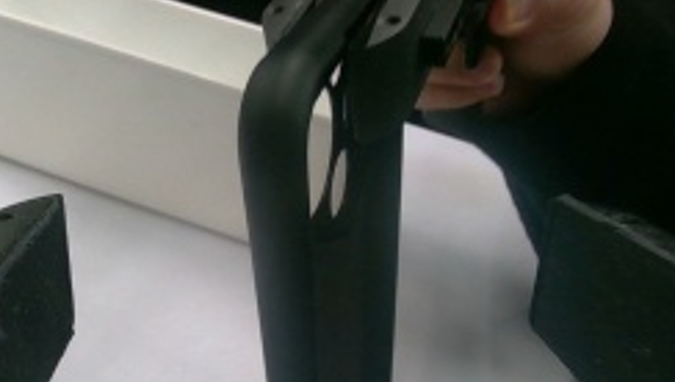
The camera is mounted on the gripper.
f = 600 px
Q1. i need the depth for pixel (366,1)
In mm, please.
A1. 123 millimeters

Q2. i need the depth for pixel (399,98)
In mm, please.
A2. 126 millimeters

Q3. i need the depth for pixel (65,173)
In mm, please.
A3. 333 millimeters

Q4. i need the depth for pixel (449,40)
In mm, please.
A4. 134 millimeters

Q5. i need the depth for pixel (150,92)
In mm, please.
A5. 297 millimeters

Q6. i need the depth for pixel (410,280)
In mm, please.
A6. 360 millimeters

